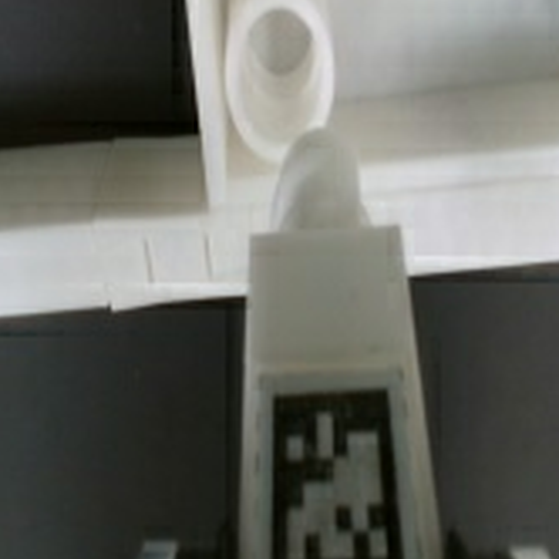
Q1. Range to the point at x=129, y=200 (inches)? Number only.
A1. 7

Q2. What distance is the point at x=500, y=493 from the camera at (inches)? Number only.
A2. 11

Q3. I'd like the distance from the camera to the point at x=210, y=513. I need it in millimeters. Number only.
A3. 280

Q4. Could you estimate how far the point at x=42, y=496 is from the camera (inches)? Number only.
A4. 11

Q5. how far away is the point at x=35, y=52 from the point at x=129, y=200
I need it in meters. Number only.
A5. 0.04

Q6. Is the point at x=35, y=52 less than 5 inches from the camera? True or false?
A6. false

